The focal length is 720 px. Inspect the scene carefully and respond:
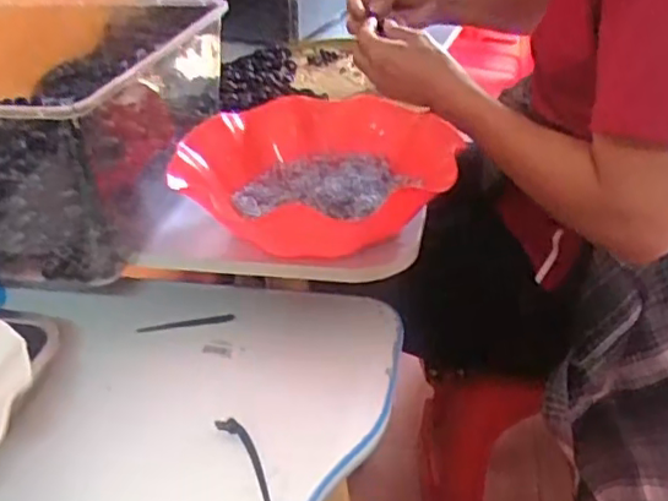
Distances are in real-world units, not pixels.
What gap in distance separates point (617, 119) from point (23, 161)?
510 millimetres

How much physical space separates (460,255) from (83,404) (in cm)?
49.0

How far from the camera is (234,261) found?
0.553 meters

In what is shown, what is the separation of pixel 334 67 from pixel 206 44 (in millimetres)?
163

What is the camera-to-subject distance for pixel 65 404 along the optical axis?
512 mm

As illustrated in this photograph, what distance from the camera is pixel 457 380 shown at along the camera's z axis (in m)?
0.902

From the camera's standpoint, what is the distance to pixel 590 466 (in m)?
0.831

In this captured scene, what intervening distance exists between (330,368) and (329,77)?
0.454m

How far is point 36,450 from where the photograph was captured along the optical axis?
0.483 meters

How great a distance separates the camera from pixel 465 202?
79.1 cm

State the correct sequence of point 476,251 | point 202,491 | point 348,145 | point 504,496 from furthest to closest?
point 504,496, point 476,251, point 348,145, point 202,491

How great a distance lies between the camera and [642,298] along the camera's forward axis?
0.698 meters

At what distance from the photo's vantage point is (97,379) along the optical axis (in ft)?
1.760

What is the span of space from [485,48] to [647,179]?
2162 mm

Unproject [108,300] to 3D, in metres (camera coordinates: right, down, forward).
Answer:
(-0.200, 0.045, 0.637)

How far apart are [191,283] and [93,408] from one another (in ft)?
0.525

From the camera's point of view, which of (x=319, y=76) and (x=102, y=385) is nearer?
(x=102, y=385)

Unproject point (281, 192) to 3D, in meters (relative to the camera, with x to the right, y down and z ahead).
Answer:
(-0.045, -0.049, 0.616)

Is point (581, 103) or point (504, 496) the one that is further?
point (504, 496)

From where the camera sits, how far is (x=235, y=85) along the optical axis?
2.696 ft

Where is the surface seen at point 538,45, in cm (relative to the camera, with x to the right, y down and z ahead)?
(23.2, -23.2, 81.4)

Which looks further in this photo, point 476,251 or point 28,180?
point 476,251

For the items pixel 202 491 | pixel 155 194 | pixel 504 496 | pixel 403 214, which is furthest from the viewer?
pixel 504 496
